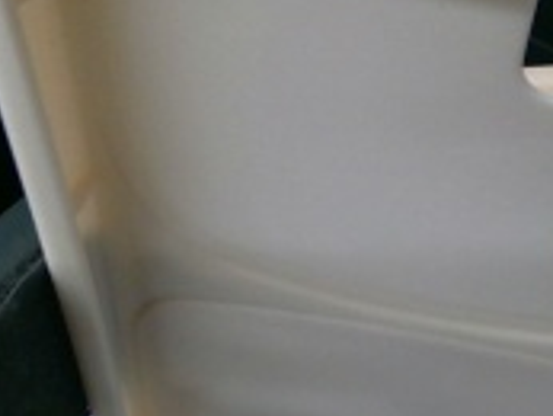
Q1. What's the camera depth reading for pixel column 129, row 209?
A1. Estimated at 8.2 centimeters.

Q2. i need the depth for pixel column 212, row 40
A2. Roughly 6.9 centimeters from the viewpoint.

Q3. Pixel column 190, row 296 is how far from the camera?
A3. 8.7 centimeters or so.

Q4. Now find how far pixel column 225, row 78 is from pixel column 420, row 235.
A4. My estimate is 2.6 centimeters.

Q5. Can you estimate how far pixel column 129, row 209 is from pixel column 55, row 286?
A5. 1.2 centimeters

